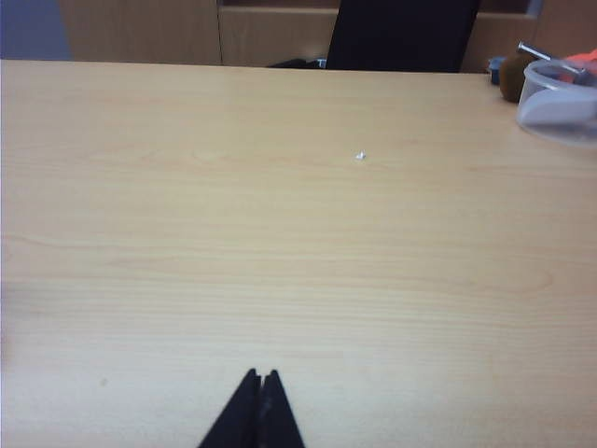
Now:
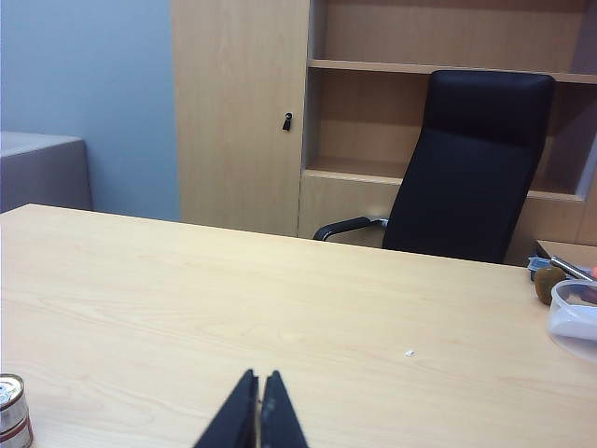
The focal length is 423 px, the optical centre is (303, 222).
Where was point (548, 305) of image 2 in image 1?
[515, 101]
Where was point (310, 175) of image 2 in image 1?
[229, 11]
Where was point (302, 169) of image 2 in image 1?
[219, 4]
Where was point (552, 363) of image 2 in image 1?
[526, 151]
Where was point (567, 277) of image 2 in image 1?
[537, 63]
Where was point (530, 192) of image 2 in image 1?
[479, 14]
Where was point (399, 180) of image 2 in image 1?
[336, 10]
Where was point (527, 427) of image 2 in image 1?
[508, 210]
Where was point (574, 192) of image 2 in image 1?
[525, 12]
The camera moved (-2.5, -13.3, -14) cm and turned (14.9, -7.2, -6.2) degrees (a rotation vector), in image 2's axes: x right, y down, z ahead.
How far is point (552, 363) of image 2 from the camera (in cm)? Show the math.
Match in image 1: (526, 151)
Lens distortion: small
Corrected for the turn = (526, 151) rotated by (-14.9, 7.2, 6.2) degrees = (599, 290)
Shift in y = 290 - 363 = -73 px
Pixels from centre = 290 - 222 = 68 px
Depth = (focal length * move down - pixels from centre * move ahead) / shift = (423 * (-13.3) - 68 * (-14)) / (-73) = (-5625.9 - (-952)) / (-73) = -4673.9 / (-73) = 64.0 cm
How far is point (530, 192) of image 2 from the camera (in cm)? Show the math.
Match in image 1: (479, 14)
Lens distortion: small
Corrected for the turn = (479, 14) rotated by (-14.9, 7.2, 6.2) degrees = (543, 151)
Shift in y = 151 - 192 = -41 px
Pixels from centre = 151 - 222 = -71 px
Depth = (focal length * move down - pixels from centre * move ahead) / shift = (423 * (-13.3) - (-71) * (-14)) / (-41) = (-5625.9 - 994) / (-41) = -6619.9 / (-41) = 161.5 cm
